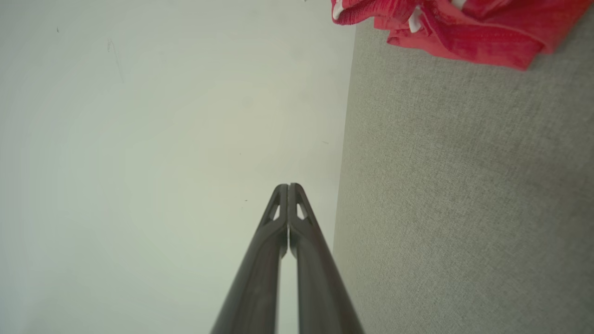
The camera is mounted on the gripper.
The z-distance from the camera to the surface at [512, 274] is 0.132m.
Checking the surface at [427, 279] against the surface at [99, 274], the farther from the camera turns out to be the surface at [99, 274].
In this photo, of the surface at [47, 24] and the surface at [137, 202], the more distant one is the surface at [137, 202].
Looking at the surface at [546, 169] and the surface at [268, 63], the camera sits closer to the surface at [546, 169].
